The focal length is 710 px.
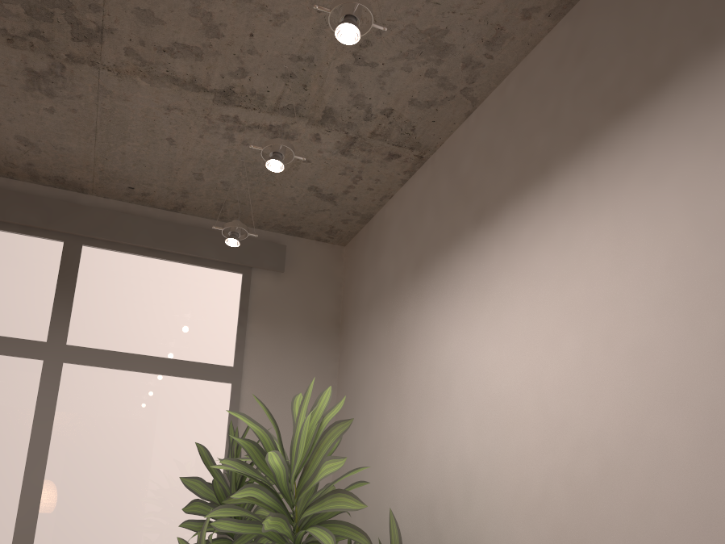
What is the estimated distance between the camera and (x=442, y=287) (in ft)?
10.6

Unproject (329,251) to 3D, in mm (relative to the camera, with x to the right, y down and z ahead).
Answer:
(-215, -130, 4669)

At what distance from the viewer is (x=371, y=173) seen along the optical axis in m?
3.83

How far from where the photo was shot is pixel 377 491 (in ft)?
11.5

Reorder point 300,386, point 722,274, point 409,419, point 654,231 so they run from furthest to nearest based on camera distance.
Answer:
1. point 300,386
2. point 409,419
3. point 654,231
4. point 722,274

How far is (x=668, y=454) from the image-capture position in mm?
1796

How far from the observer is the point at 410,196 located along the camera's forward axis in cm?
380

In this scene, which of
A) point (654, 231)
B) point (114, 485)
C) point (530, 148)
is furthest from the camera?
point (114, 485)

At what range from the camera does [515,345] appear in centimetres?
257

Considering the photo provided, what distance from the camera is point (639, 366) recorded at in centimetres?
196

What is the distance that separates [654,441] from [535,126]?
4.39 ft

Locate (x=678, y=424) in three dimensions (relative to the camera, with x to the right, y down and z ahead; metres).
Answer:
(0.81, 0.39, 1.79)

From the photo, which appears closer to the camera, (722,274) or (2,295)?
(722,274)

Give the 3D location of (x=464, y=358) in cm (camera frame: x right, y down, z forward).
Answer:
(42, 36, 292)

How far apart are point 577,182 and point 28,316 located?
295 cm

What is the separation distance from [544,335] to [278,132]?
5.69 feet

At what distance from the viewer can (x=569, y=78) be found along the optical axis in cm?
259

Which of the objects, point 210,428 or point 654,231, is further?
point 210,428

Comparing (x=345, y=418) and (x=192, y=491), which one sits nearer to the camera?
(x=192, y=491)

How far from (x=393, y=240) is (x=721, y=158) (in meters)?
2.20

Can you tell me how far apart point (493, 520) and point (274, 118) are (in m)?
2.04

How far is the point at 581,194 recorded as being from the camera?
2387 millimetres

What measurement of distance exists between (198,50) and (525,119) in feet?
4.37
